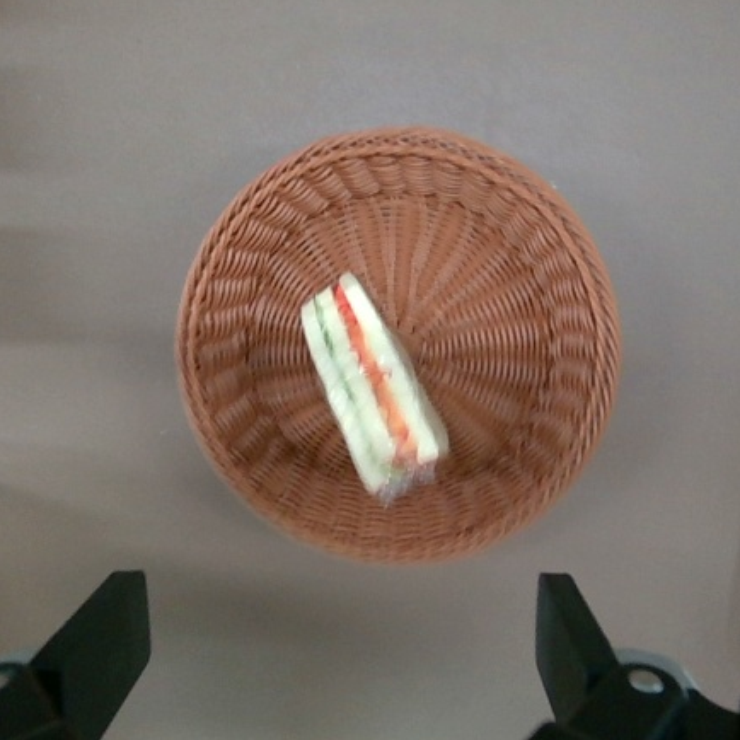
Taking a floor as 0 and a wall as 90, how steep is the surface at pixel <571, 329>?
roughly 63 deg

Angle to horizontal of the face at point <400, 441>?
roughly 36 deg

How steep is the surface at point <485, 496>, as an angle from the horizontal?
roughly 50 deg

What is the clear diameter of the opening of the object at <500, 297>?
roughly 27.6 cm

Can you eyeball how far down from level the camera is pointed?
roughly 78 deg

